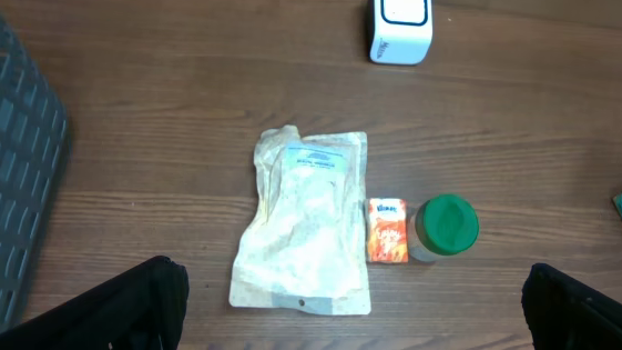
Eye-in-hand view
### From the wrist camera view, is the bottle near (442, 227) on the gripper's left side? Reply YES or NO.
NO

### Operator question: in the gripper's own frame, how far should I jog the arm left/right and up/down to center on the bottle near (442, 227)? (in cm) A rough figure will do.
right by 10 centimeters and down by 17 centimeters

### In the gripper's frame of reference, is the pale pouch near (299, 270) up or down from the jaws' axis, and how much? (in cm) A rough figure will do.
down by 23 centimeters

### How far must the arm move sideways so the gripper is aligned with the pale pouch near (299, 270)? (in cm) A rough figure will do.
left by 6 centimeters

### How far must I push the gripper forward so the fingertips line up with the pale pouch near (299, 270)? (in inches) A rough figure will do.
9 inches

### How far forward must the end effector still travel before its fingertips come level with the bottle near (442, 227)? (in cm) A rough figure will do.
24 centimeters

